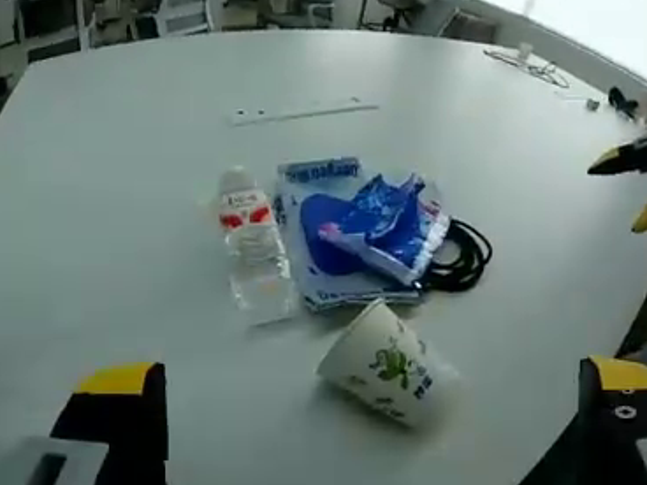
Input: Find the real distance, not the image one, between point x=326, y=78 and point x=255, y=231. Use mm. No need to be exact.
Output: 557 millimeters
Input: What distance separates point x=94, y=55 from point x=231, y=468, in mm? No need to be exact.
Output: 987 millimeters
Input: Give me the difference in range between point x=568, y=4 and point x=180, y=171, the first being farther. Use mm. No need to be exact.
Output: 1281 millimeters
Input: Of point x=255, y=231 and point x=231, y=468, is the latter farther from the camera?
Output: no
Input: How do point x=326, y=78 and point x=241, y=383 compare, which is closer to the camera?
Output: point x=241, y=383
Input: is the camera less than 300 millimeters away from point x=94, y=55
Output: no
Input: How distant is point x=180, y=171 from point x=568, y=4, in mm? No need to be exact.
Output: 2704 millimeters
